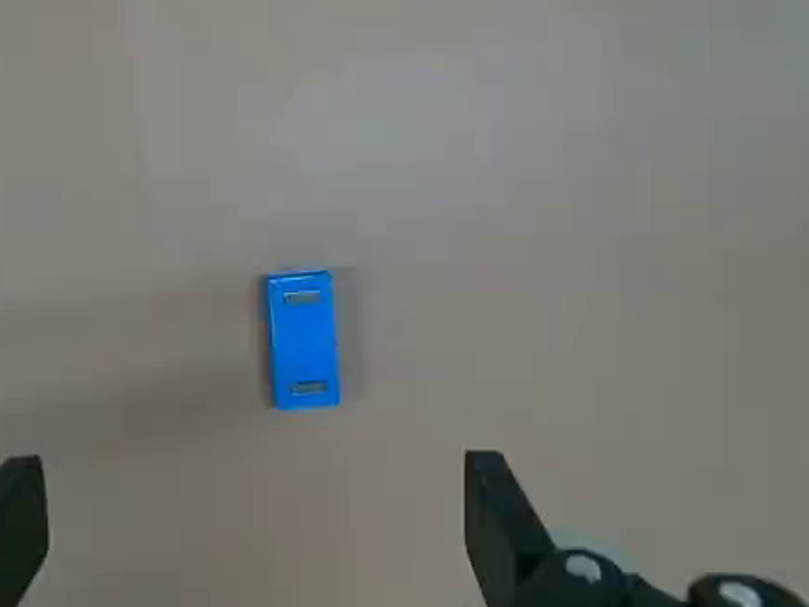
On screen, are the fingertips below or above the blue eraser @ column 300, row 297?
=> below
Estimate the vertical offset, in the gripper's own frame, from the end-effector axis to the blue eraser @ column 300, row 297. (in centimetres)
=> 6.4cm down
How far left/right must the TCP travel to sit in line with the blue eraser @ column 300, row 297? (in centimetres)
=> 0.7cm to the right
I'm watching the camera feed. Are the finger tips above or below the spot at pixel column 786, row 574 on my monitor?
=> above
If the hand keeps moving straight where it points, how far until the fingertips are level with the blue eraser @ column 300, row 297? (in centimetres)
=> around 40.4cm
